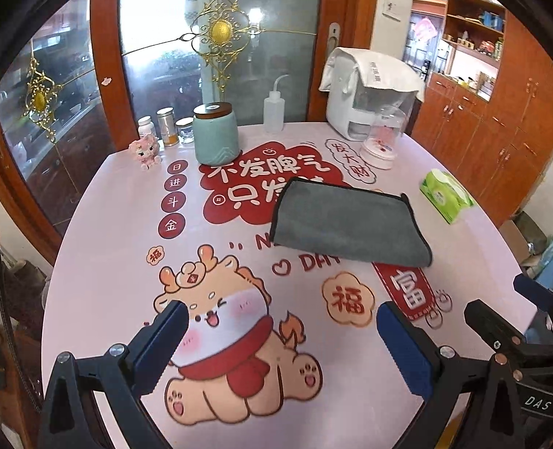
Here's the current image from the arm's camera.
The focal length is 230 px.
Prompt: how far away is the teal jar seen at x=216, y=135 from the camera in this shot
Response: Approximately 46.2 cm.

Prompt: The pink figurine seen at x=147, y=151 — depth?
Response: That's 49.7 cm.

Prompt: If you measured from the camera, how much farther would the white appliance seen at x=369, y=91 be than the grey towel seen at x=345, y=224?
Response: Looks like 13.0 cm.

Prompt: Which lies at the greater depth: the green tissue pack seen at x=446, y=195 or the squeeze bottle seen at x=274, y=105?
Response: The squeeze bottle is more distant.

Prompt: How far does the pink printed table seen at x=110, y=226 lie from the point of view of this shot?
Response: The camera is 38.7 cm from the pink printed table seen at x=110, y=226.

Prompt: For this image, determine the depth of point x=363, y=305.
Response: Somewhere near 30.4 cm.

Prompt: Guess how far point x=174, y=254 is from the lens.
Response: About 35.1 cm.

